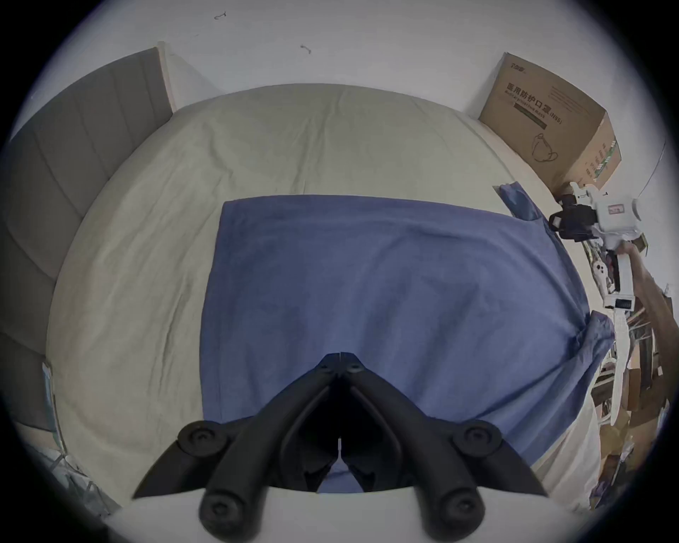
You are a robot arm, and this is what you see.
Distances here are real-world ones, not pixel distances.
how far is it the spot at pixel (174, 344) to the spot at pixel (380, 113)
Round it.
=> It's about 0.60 metres.
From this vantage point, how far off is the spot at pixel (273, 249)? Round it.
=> Its depth is about 0.18 metres.
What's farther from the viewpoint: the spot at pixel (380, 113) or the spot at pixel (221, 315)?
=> I think the spot at pixel (380, 113).
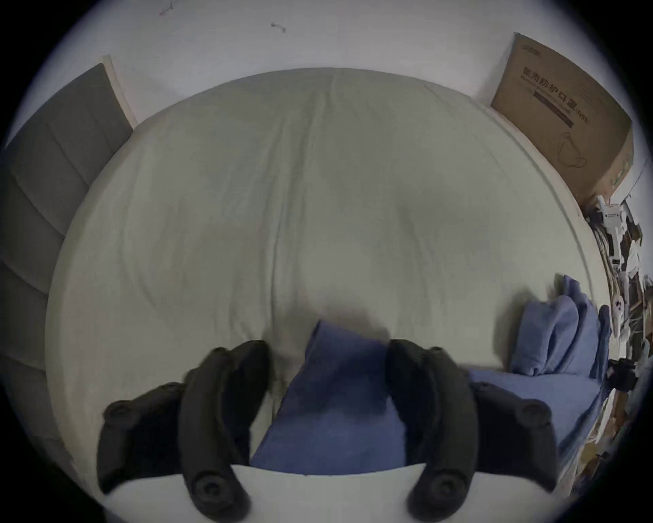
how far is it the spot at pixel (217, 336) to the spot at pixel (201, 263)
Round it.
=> It's about 0.05 metres.
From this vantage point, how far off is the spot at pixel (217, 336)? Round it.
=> Its depth is about 0.10 metres.
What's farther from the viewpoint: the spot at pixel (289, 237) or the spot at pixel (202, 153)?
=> I think the spot at pixel (202, 153).
